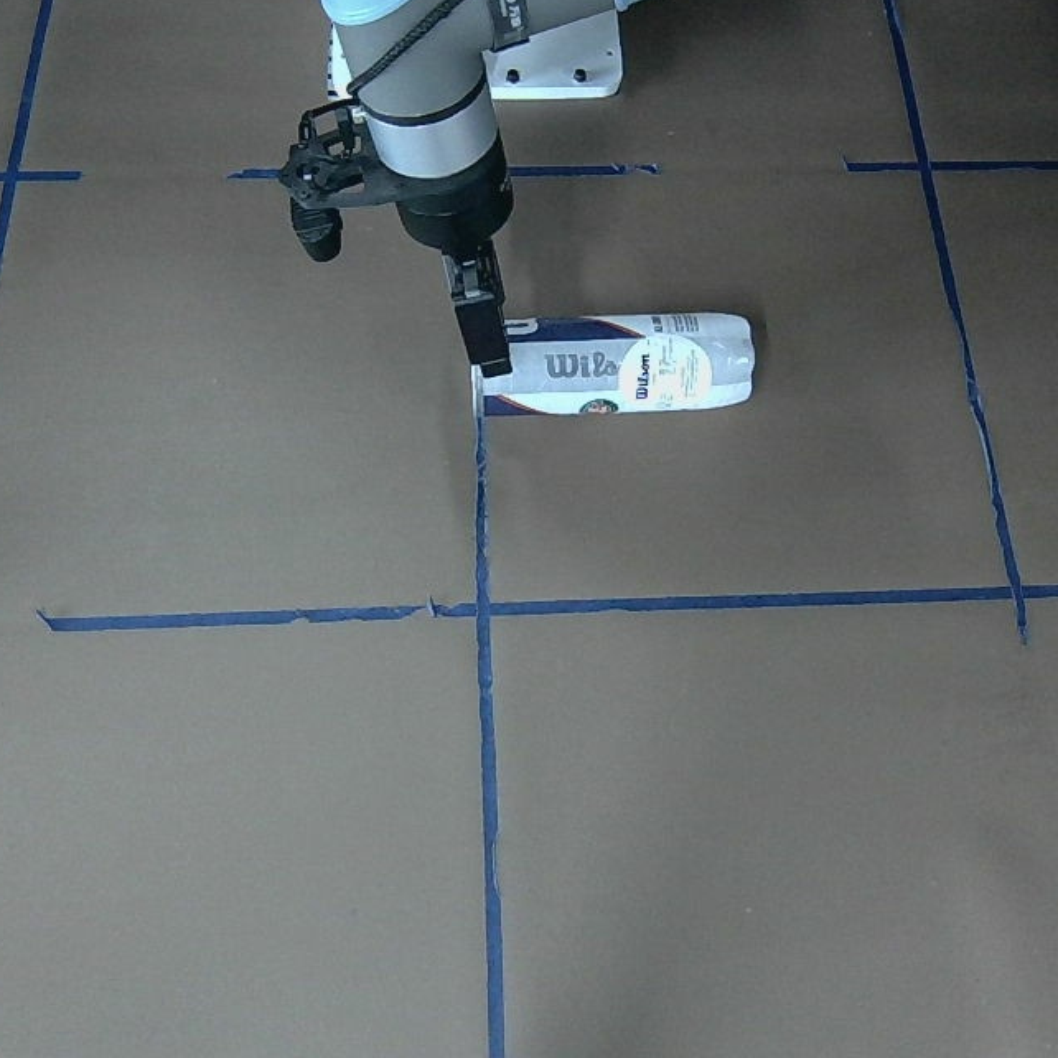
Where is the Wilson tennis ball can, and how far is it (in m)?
(608, 363), 0.857 m
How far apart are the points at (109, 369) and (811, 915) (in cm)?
65.8
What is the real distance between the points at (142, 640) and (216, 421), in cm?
17.8
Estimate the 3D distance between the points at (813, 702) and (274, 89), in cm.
70.0
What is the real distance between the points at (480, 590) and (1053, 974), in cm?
46.2
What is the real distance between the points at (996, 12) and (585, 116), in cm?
42.7
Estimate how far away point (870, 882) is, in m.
0.77
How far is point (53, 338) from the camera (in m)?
0.91
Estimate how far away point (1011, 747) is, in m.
0.81
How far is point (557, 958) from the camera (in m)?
0.74
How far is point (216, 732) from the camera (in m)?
0.79
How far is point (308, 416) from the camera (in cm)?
88.7
